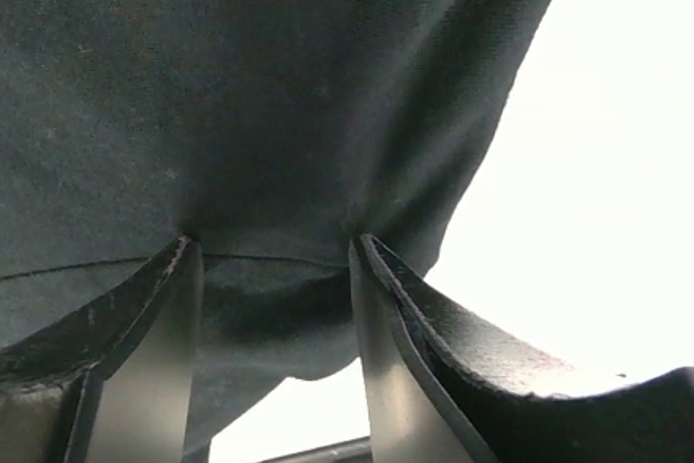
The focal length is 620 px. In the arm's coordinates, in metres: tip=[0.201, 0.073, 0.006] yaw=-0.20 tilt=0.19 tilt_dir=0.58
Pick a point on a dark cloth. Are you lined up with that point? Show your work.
Dark cloth: at (82, 24)
Where the gripper would land: (274, 247)
Offset right in the picture ≈ -0.032 m
Offset up in the picture ≈ 0.061 m
Picture right, in the arm's axes = (cos(yaw), sin(yaw)) = (cos(-0.20), sin(-0.20)) = (0.980, -0.199)
Picture up, in the arm's axes = (-sin(yaw), cos(yaw)) = (0.199, 0.980)
Move = offset right × picture right + offset up × picture up = -0.032 × (0.980, -0.199) + 0.061 × (0.199, 0.980) = (-0.019, 0.066) m
New position = tip + move = (0.201, 0.073) + (-0.019, 0.066) = (0.182, 0.139) m
Distance to move = √((-0.019)² + 0.066²) = 0.069 m
Lined up (within 0.02 m)? 0.069 ≥ 0.02, so no
